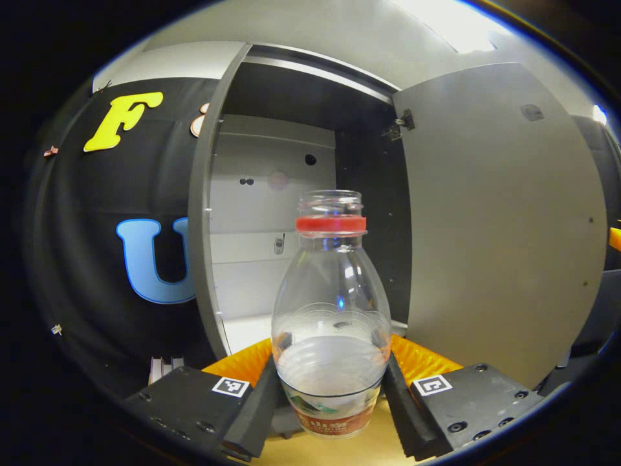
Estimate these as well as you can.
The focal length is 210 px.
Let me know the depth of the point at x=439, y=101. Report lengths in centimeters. About 26.2 centimeters
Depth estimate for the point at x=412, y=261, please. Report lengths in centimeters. About 36.8 centimeters
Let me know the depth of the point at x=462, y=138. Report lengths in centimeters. About 24.5 centimeters
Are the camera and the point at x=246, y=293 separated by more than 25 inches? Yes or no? No
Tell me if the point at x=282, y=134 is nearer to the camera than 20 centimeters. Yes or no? No
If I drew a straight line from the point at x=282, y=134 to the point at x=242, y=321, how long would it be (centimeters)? About 58.3 centimeters
